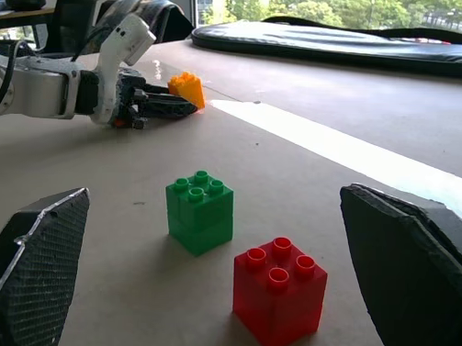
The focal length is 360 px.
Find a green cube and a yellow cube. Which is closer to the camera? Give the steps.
Green cube: pixel (199, 211), depth ≈ 22.0 cm
Yellow cube: pixel (187, 89), depth ≈ 43.0 cm
Compare the depths: 22.0 < 43.0
Answer: green cube
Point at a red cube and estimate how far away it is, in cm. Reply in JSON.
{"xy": [279, 292], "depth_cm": 15.8}
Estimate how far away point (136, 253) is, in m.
0.233
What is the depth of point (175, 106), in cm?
42.1
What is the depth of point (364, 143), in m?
0.345
